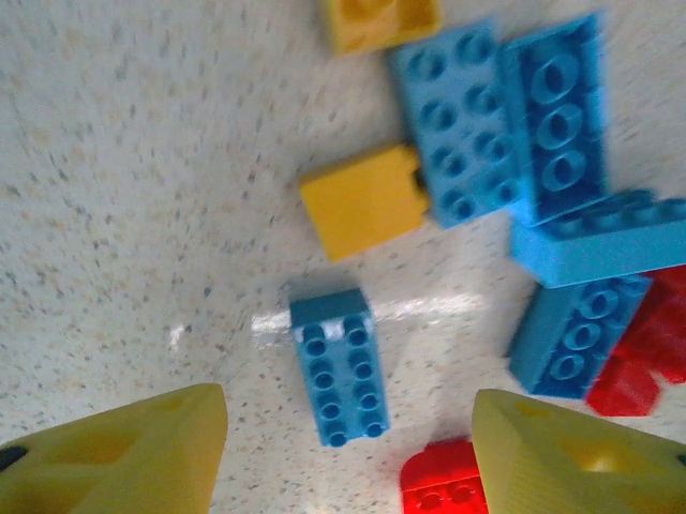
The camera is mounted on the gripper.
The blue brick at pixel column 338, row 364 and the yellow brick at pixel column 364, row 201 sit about 6.6 centimeters from each other.
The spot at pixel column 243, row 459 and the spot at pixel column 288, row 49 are 18.2 centimeters apart.
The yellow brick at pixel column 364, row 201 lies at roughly 14.7 centimeters from the camera.
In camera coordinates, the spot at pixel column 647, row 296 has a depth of 19.1 centimeters.
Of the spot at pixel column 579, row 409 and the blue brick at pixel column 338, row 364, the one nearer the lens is the blue brick at pixel column 338, row 364.
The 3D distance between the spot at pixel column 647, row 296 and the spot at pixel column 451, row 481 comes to 12.6 centimeters.
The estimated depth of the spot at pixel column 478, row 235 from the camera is 17.7 centimeters.
